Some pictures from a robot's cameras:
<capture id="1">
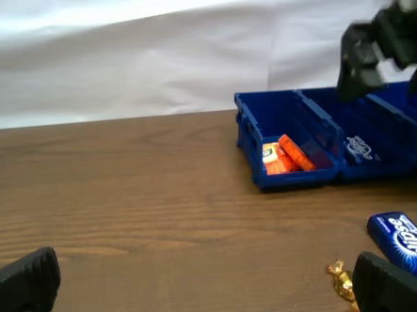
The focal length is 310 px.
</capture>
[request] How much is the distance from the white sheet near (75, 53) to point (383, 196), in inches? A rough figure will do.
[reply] ~21 inches
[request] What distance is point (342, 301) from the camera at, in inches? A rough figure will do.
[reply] It's roughly 10 inches from the lens.
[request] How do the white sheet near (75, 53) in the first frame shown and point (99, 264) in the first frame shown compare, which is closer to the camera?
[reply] Point (99, 264) in the first frame shown, by the look of it.
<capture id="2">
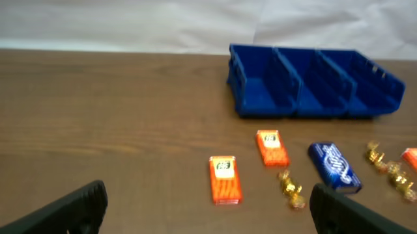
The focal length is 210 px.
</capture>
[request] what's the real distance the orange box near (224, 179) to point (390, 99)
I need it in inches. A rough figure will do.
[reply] About 14 inches apart.
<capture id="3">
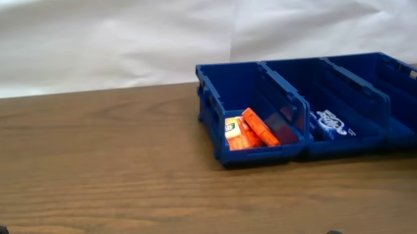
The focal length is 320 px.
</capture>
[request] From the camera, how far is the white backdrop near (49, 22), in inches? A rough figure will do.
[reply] About 20 inches from the camera.
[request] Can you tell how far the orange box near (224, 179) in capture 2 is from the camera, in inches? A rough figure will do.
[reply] The camera is 11 inches from the orange box near (224, 179) in capture 2.
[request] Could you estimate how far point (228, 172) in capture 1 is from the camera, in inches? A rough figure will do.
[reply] 17 inches or so.
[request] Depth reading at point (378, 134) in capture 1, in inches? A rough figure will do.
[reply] 17 inches or so.
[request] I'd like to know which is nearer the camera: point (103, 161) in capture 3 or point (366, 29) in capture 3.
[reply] Point (103, 161) in capture 3 is nearer.
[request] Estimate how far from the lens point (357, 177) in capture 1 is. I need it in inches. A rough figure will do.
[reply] I'd estimate 15 inches.
